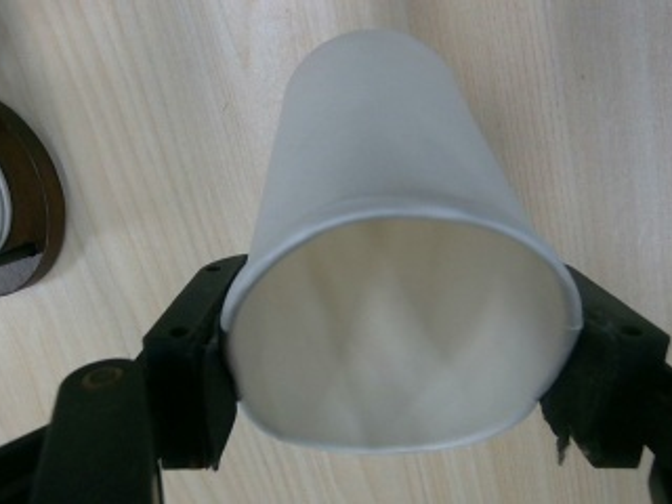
Distance of the spot at (446, 175) from the lens, in m?
0.063 m
Now find how far the spot at (22, 217) is from the spot at (309, 368). Answer in m.
0.204 m
Give me the depth of the spot at (404, 70). Answer in m.
0.088 m
Between the spot at (22, 217) and the spot at (584, 145), which is nearer the lens?
the spot at (584, 145)
How far does the camera sit from the spot at (309, 368), in m?
0.089 m
